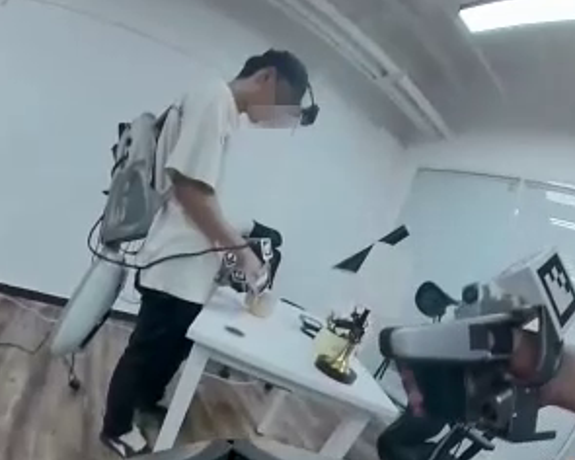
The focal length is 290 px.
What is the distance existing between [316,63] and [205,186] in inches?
93.23

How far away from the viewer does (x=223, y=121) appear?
31.86 inches

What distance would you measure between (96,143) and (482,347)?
2.316m

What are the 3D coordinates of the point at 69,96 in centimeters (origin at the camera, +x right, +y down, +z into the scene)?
(-145.4, -102.2, 169.1)

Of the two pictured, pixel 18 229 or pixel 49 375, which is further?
pixel 18 229

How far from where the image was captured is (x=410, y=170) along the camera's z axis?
10.296 feet

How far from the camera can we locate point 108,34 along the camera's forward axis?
176.3cm

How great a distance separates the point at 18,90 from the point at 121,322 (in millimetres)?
1922

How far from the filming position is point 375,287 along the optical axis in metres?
0.776

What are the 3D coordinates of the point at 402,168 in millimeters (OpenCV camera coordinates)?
(1238, -678, 3225)

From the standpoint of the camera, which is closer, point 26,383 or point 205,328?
point 205,328

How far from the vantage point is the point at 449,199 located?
2673 millimetres

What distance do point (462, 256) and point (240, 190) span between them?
75.19 inches

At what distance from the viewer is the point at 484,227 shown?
2.317 metres

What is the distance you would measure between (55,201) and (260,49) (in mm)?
1997

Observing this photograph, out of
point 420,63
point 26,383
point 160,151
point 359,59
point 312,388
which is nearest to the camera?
point 312,388

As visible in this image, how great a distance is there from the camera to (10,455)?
1.808 feet

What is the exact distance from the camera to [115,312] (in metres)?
2.011

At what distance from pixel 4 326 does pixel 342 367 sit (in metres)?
1.931

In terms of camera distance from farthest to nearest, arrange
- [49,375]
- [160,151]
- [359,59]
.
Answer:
[359,59] > [49,375] > [160,151]

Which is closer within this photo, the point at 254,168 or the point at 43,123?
the point at 43,123

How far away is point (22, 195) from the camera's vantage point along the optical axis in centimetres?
159.2

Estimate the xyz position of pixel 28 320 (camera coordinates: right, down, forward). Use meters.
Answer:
(-1.700, 0.534, 1.408)
